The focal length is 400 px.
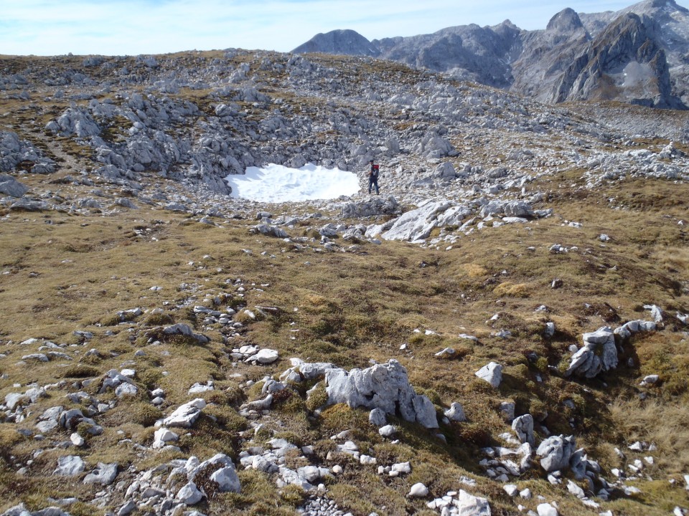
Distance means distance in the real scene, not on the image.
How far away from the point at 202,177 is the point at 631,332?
54.1 metres

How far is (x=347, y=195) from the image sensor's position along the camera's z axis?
54.8 meters

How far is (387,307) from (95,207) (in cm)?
3404

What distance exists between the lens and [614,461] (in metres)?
11.7

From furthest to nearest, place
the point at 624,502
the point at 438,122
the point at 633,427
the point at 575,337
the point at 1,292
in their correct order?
the point at 438,122
the point at 1,292
the point at 575,337
the point at 633,427
the point at 624,502

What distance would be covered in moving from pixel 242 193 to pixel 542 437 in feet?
170

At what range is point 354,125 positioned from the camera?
7844 centimetres

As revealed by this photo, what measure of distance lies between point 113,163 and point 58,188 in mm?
11668

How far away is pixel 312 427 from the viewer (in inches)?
433

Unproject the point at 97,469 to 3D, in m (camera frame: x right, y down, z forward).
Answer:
(-5.14, 4.39, 8.25)

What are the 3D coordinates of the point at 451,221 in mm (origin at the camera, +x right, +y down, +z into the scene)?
(9171, -3098, 33938)

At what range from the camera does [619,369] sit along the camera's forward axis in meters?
15.5

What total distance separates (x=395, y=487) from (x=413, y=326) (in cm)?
942

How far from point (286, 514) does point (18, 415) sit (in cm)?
740

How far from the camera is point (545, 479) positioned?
10.4 m

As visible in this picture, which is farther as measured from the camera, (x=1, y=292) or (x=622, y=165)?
(x=622, y=165)

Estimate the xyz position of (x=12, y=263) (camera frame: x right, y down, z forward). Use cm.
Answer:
(-2042, 33, 2442)

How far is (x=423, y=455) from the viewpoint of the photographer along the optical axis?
33.8ft

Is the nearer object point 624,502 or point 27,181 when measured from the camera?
point 624,502

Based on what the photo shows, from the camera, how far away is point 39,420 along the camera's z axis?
31.7 ft

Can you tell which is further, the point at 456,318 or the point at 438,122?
the point at 438,122

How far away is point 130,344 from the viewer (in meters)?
14.5

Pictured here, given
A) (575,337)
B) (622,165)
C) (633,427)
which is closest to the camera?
(633,427)
